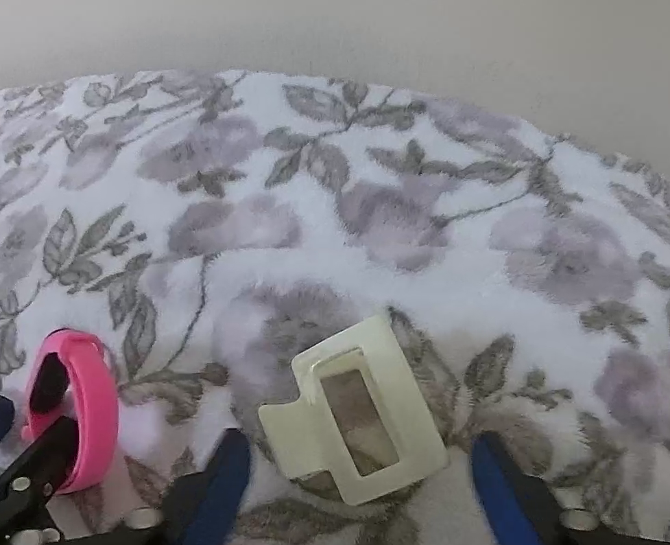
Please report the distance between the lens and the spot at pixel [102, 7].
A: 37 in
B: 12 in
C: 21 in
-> B
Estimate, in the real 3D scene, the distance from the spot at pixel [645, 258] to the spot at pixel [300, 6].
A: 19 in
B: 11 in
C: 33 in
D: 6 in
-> B
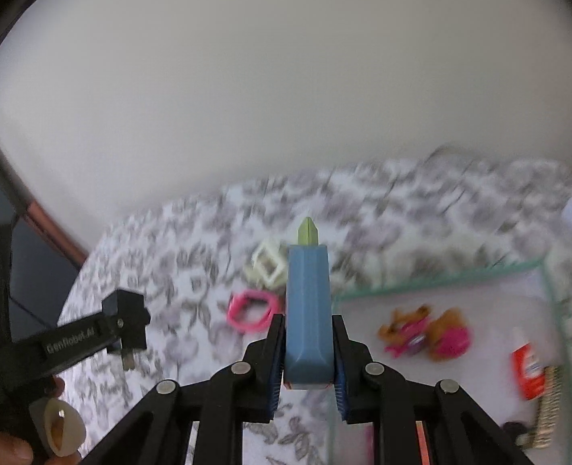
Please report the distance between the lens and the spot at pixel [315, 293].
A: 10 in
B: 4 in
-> B
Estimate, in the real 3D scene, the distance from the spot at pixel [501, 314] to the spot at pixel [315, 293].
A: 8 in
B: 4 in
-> A
